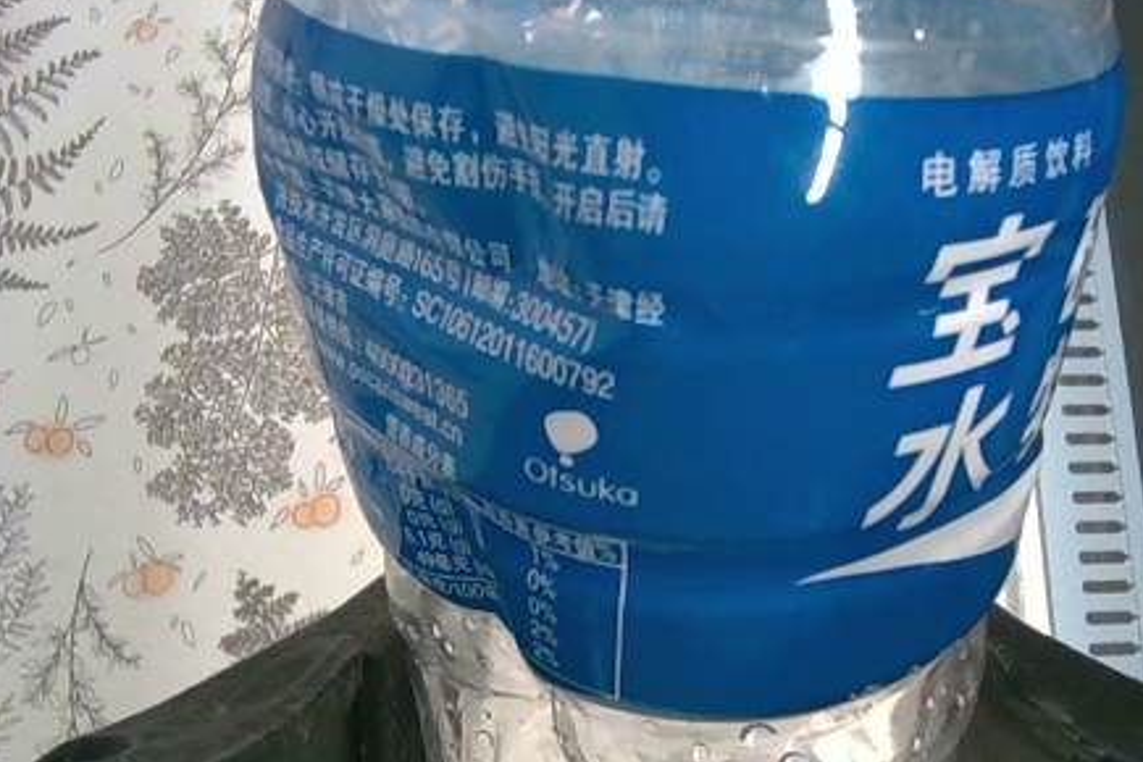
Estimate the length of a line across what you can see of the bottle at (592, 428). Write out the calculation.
Actual size ≈ 5.3 cm
Endpoints: (337, 428), (1039, 428)
Size in pixels = 1039 - 337 = 702 px
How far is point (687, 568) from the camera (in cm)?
6.7
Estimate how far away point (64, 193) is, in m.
0.38
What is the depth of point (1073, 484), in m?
0.38
